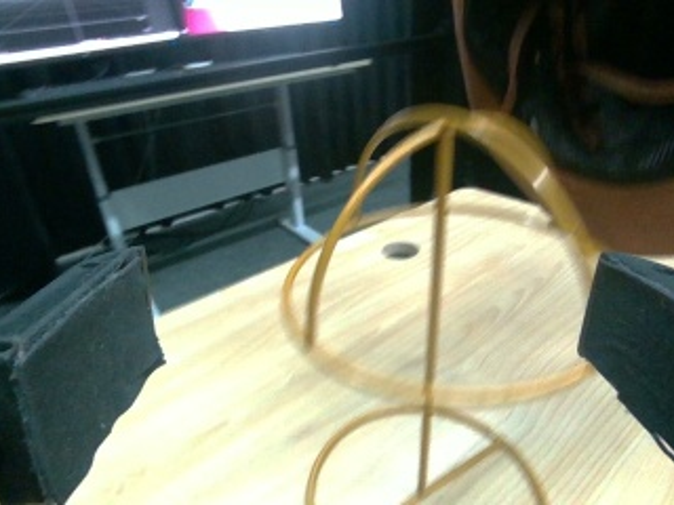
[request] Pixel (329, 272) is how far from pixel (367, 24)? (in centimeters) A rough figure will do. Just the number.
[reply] 219
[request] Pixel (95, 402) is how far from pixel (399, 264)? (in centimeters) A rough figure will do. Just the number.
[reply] 53
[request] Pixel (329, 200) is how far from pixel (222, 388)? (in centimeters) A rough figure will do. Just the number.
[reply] 200
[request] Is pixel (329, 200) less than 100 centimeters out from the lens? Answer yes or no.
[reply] no
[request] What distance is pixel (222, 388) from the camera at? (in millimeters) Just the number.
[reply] 420
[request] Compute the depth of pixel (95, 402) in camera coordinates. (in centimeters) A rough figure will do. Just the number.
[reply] 7
